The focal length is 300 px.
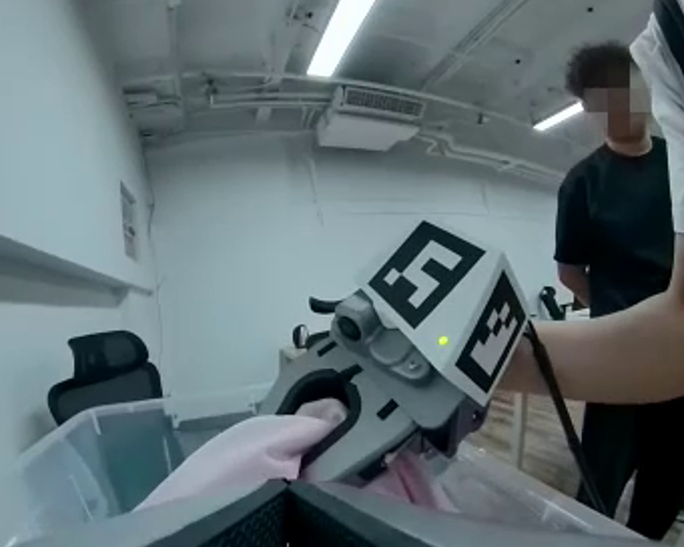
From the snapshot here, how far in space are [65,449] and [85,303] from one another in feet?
4.629

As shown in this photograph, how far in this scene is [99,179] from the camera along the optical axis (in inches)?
52.37

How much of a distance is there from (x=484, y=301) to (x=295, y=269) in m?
2.794

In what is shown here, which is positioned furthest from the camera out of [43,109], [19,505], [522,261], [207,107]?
[522,261]

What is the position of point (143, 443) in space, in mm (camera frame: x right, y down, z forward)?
(-304, 260, 355)

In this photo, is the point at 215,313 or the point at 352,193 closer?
the point at 215,313

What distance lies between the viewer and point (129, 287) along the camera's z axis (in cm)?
178.2

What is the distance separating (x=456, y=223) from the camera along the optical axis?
376.4 cm

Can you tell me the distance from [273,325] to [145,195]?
1.679 metres

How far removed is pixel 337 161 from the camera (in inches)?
127.86

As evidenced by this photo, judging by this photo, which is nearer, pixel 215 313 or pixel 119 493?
pixel 119 493

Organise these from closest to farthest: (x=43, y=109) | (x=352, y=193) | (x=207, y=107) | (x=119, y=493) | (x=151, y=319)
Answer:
1. (x=119, y=493)
2. (x=43, y=109)
3. (x=151, y=319)
4. (x=207, y=107)
5. (x=352, y=193)

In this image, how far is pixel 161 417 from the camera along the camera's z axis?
379mm

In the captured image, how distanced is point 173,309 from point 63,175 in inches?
66.71

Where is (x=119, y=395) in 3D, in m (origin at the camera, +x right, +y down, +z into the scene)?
(-0.819, 0.435, 0.867)

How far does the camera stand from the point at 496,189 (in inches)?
163.07

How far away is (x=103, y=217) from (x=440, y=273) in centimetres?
181.8

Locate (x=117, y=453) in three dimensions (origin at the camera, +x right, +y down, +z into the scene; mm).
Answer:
(-342, 272, 330)

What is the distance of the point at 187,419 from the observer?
1.288ft

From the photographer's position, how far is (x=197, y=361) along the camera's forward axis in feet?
7.835

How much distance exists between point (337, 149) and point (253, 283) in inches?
67.82

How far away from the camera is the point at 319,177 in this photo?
313.8 cm

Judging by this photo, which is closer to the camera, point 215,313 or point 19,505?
point 19,505
